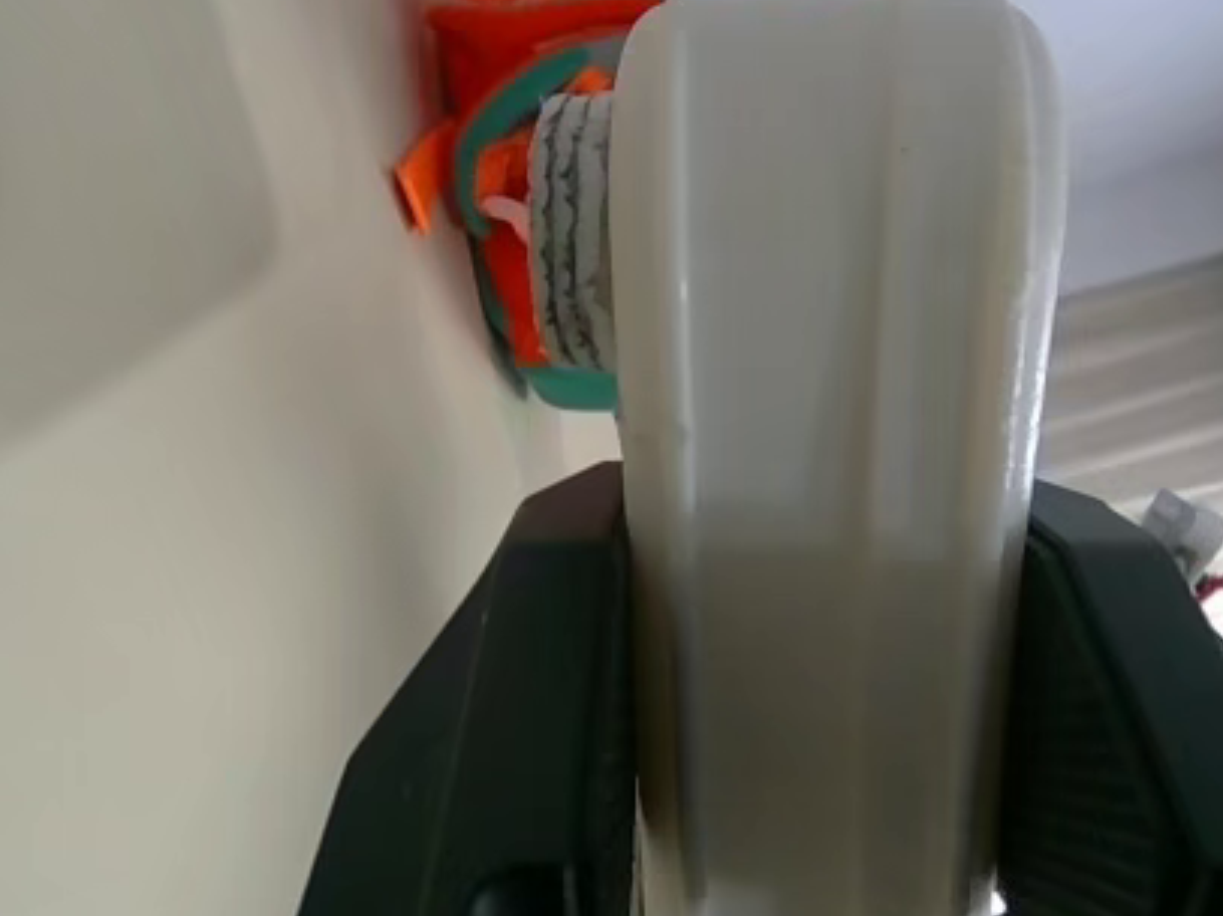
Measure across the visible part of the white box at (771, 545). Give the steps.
True size ≈ 2.5 cm
Edges: (634, 545), (1022, 545)
Size in pixels = 1022 - 634 = 388 px
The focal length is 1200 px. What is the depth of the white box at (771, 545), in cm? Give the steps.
Distance from the camera = focal length · true size / size in pixels = 1200 · 2.5 / 388 = 7.7 cm
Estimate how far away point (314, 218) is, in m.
0.244
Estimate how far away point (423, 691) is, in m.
0.067
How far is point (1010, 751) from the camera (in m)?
0.080
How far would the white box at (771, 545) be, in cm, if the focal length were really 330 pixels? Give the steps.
Distance from the camera = focal length · true size / size in pixels = 330 · 2.5 / 388 = 2.1 cm
